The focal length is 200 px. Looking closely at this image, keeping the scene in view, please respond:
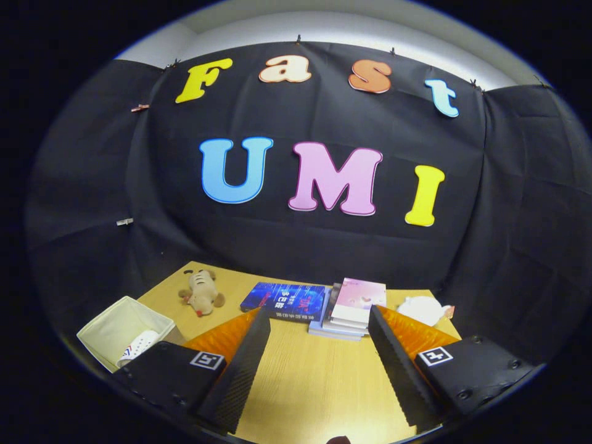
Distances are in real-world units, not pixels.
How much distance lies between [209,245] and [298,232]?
49.2cm

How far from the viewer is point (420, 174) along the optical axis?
29.09 inches

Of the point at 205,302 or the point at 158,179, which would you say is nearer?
the point at 205,302

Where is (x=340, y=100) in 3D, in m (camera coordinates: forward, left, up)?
(0.732, -0.174, 0.625)

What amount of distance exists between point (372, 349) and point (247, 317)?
503 millimetres

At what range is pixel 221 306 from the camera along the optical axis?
63.8 cm

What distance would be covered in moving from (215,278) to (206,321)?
1.061ft

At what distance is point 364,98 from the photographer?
2.330ft

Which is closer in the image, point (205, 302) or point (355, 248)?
point (205, 302)

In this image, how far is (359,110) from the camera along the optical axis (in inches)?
28.61

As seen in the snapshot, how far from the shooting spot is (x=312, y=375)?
1.153 ft

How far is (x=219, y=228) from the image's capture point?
0.95 m

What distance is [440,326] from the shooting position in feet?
1.49

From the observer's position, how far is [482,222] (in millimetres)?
692

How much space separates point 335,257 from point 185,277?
2.355ft

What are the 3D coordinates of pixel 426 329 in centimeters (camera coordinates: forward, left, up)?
(8.5, -7.5, -7.4)

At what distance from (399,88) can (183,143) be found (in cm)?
114.9

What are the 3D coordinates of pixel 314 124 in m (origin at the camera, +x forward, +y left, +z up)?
(0.779, -0.066, 0.484)

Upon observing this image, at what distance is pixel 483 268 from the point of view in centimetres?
69.2

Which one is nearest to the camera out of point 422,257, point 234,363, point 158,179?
point 234,363

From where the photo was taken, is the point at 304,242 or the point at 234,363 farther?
the point at 304,242

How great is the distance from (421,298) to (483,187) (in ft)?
2.46

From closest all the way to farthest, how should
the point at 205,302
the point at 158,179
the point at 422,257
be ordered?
1. the point at 205,302
2. the point at 422,257
3. the point at 158,179
